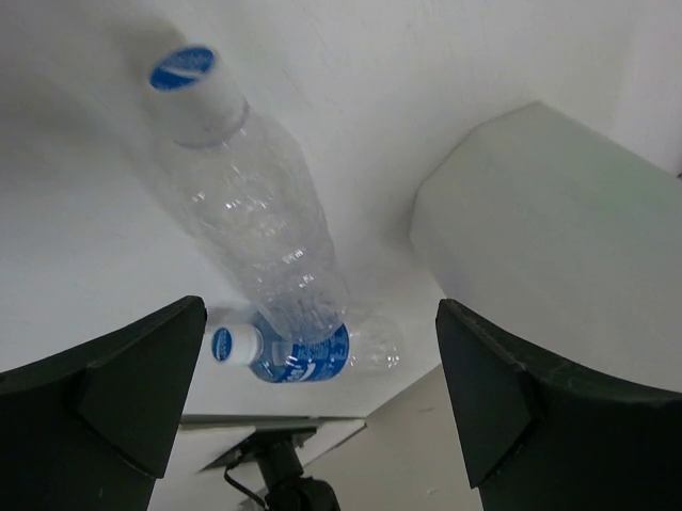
What's the straight distance from point (361,441) over to point (280,478)?
(A) 0.185 meters (B) 0.620 meters (C) 0.338 meters (D) 1.137 meters
=> C
Would you say point (361,441) is behind point (559,348), depth-wise, from the camera's view?
(A) Yes (B) No
=> A
At what distance from the camera does point (231,201) appear?
(A) 0.247 meters (B) 1.147 meters (C) 0.115 meters (D) 0.532 meters
=> A
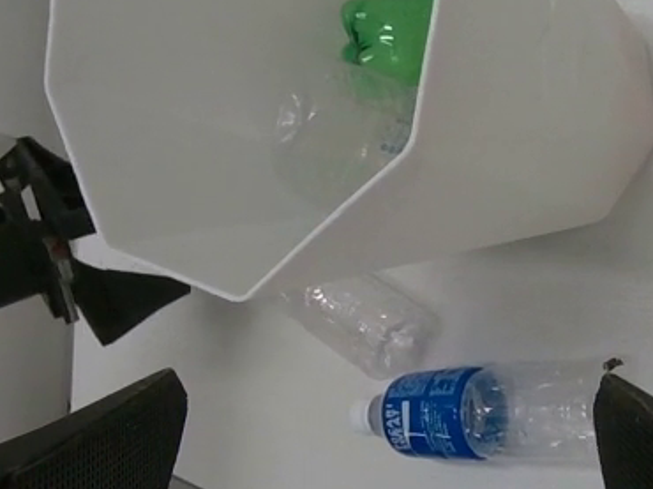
What's the straight distance from point (247,465) over to point (295,15)?
(A) 0.947 meters (B) 0.208 meters (C) 0.444 meters (D) 0.098 meters
=> C
Would you say point (247,465) is behind point (563,270), depth-wise, from the camera's view?
(A) No (B) Yes
=> B
At what distance from the camera does point (480,486) appear?
(A) 0.497 meters (B) 0.124 meters (C) 0.248 meters
=> A
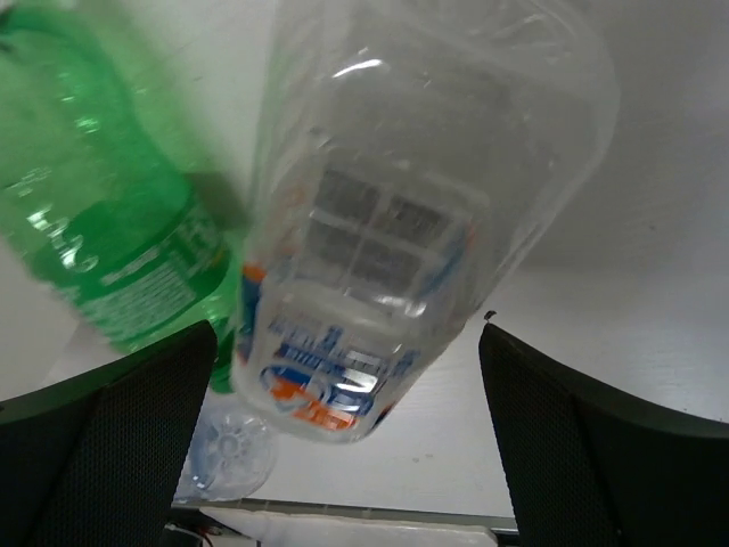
What's the straight distance from point (115,164) over to point (587,82)?
(A) 0.139 meters (B) 0.275 meters (C) 1.069 meters (D) 0.542 meters
=> A
Would you say point (587,82) is behind point (617,277), depth-wise, from the camera's view?
(A) Yes (B) No
=> B
At what distance from the camera does point (533,496) appear?
(A) 0.100 meters (B) 0.219 meters
=> A
